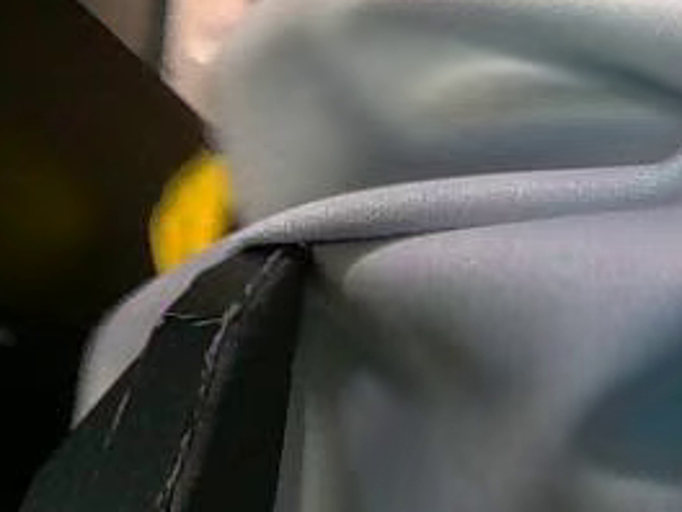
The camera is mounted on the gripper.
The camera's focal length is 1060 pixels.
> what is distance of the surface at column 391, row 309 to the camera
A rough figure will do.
roughly 10 cm
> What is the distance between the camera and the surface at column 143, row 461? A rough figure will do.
roughly 8 cm
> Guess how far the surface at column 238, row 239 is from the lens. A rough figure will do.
roughly 11 cm
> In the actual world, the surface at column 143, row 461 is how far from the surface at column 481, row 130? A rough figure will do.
roughly 5 cm
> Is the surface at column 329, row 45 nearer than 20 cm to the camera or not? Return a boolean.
true
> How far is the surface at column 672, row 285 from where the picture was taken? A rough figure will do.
roughly 9 cm
